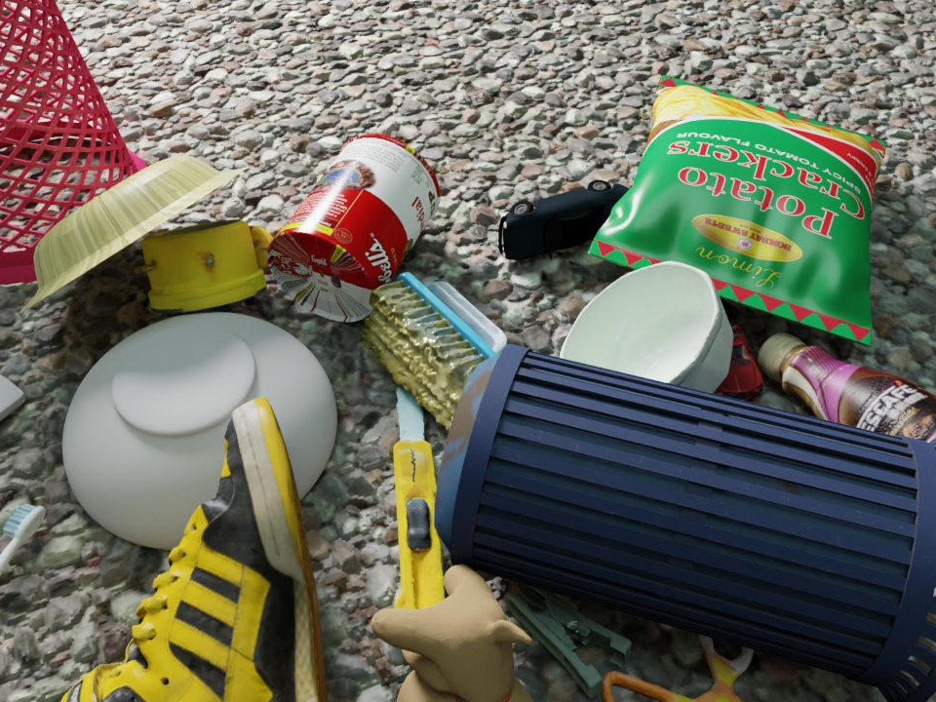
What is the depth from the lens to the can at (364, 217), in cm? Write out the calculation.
Opposite edges: (410, 147), (301, 306)
Actual span parallel to the image plane ≈ 14.3 cm
Span in the image = √((410 - 301)² + (306 - 147)²) = 193 px
Focal length ≈ 890 px
Distance from the camera = focal length × actual span / span in the image = 890 × 14.3 / 193 = 65.9 cm
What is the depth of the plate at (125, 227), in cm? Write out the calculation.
Opposite edges: (26, 306), (241, 170)
Actual span parallel to the image plane ≈ 17.8 cm
Span in the image = √((241 - 26)² + (306 - 170)²) = 254 px
Distance from the camera = focal length × actual span / span in the image = 890 × 17.8 / 254 = 62.4 cm
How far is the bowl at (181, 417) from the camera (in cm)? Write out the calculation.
Opposite edges: (62, 434), (335, 434)
Actual span parallel to the image plane ≈ 17.6 cm
Span in the image = 335 - 62 = 273 px
Distance from the camera = focal length × actual span / span in the image = 890 × 17.6 / 273 = 57.4 cm
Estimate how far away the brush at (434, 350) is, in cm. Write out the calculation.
Opposite edges: (373, 291), (469, 376)
Actual span parallel to the image plane ≈ 8.7 cm
Span in the image = √((469 - 373)² + (376 - 291)²) = 128 px
Distance from the camera = focal length × actual span / span in the image = 890 × 8.7 / 128 = 60.5 cm
